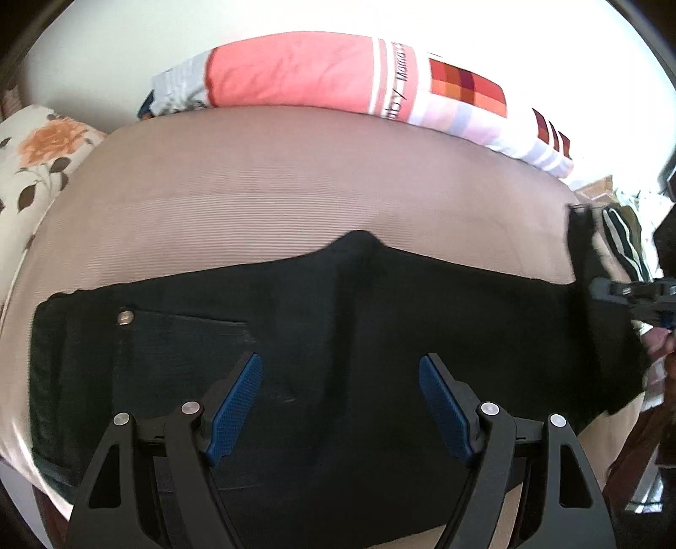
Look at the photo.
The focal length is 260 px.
Say the depth of pixel (303,361).
(A) 0.094 m
(B) 0.157 m
(B)
What distance is pixel (292,123) from the camera at?
(A) 0.348 m
(B) 0.612 m
(A)
What's the camera-distance offset of pixel (455,87) beyond pixel (350,441)?
(A) 0.184 m
(B) 0.367 m
(A)
